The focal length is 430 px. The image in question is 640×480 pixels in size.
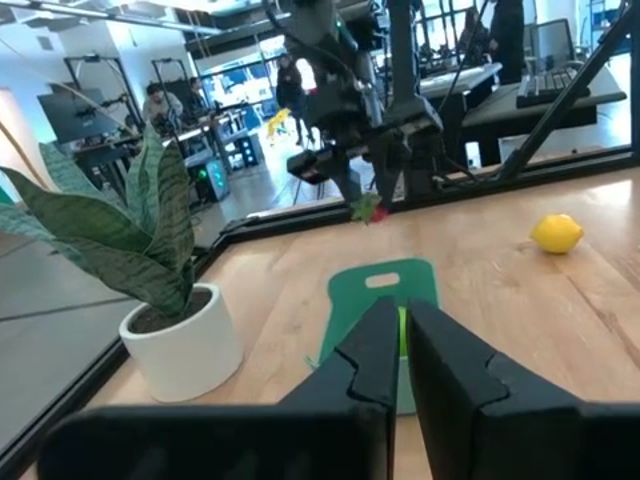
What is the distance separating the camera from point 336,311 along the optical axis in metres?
0.41

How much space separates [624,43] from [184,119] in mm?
4480

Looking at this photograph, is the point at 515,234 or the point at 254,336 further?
the point at 515,234

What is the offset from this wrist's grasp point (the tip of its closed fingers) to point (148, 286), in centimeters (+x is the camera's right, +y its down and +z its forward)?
(-16.4, 1.9, 27.0)

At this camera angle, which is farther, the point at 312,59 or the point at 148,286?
the point at 312,59

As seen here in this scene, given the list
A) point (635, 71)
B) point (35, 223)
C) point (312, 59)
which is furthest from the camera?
point (635, 71)

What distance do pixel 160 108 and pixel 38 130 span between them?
1094 mm

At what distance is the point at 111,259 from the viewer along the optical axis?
34.6 cm

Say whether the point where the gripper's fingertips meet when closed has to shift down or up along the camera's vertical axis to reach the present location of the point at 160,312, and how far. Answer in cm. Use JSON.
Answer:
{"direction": "down", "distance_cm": 4.6}

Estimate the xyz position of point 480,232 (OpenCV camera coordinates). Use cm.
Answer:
(22.0, -1.0, 57.1)

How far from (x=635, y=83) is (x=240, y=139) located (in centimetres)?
441.6

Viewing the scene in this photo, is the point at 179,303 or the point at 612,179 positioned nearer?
the point at 179,303

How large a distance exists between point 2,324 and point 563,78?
361.9cm

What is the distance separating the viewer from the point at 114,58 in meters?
4.54

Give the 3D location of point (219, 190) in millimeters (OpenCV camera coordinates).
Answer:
(-953, -481, 4279)

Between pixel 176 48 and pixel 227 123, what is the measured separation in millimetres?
961

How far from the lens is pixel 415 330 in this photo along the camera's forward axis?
0.296 ft

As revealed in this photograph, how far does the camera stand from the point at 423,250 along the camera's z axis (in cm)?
57.0

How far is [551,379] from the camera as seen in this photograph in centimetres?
30.3

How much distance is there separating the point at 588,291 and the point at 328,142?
1.020ft

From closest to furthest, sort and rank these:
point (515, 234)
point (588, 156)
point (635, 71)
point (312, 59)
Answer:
point (312, 59) → point (515, 234) → point (635, 71) → point (588, 156)

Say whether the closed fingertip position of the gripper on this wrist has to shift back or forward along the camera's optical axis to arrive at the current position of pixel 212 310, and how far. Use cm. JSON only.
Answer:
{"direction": "forward", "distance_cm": 30.0}

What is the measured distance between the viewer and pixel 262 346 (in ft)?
1.51

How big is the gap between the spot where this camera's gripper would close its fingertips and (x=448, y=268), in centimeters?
41.7

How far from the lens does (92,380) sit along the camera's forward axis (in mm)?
469

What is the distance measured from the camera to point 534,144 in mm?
663

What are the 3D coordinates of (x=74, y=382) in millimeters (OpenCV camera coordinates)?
(-251, 146, 468)
